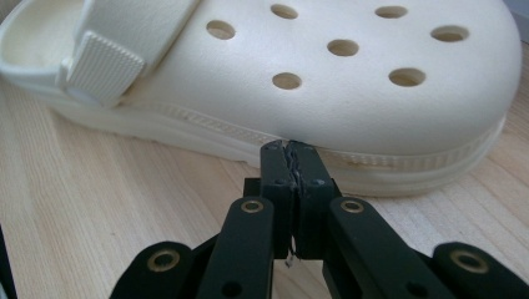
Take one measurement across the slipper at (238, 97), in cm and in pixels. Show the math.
Physical span ≈ 24.0 cm
Edge pixels: (40, 97), (513, 97)
Span in pixels = 513 - 40 = 473 px
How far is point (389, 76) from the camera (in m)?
0.094
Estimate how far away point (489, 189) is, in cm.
12.2
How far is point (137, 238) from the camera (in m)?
0.150
